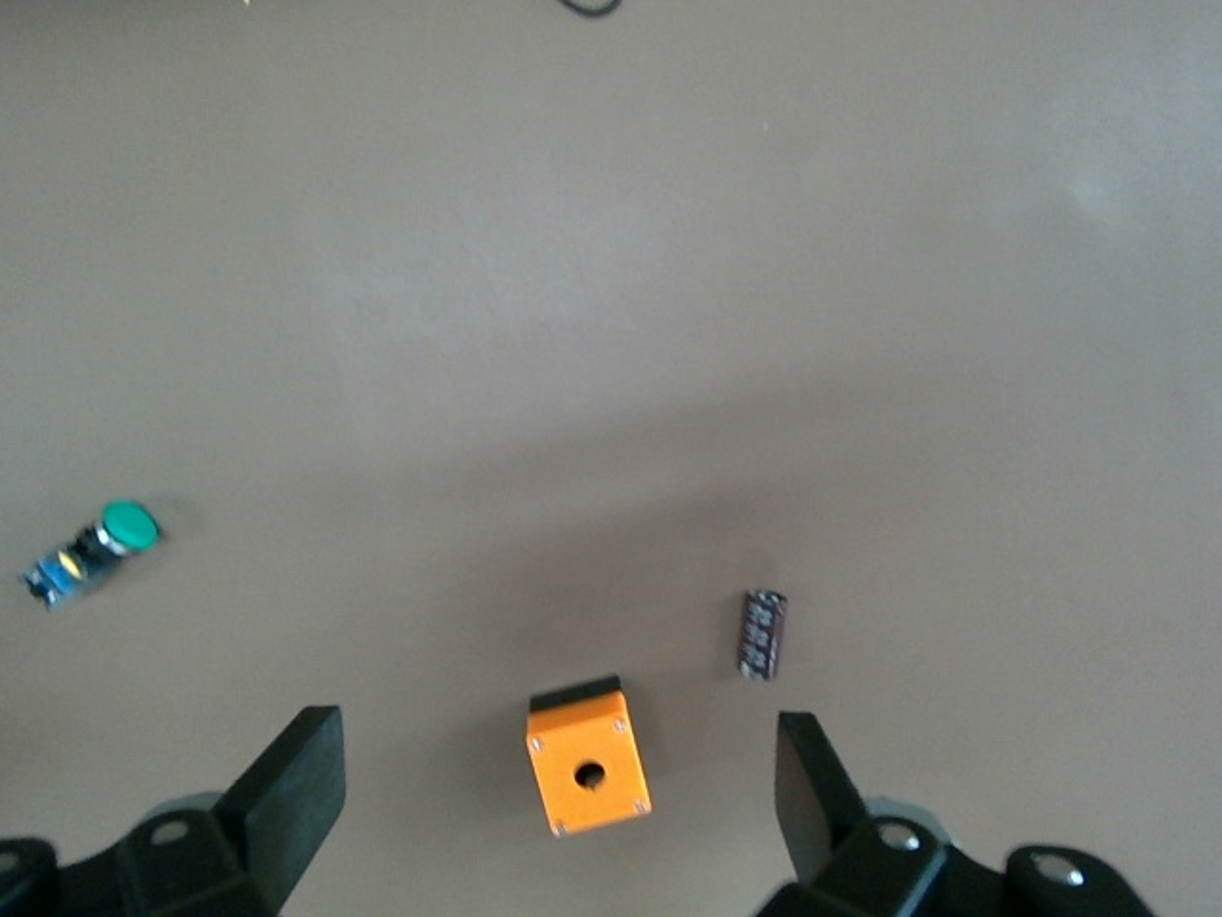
The green-capped button has a width of 0.034m.
The physical width of the orange cube comes out to 0.072m.
The distance of the orange cube seen at (587, 761) from the green-capped button seen at (96, 543) is about 0.362m.
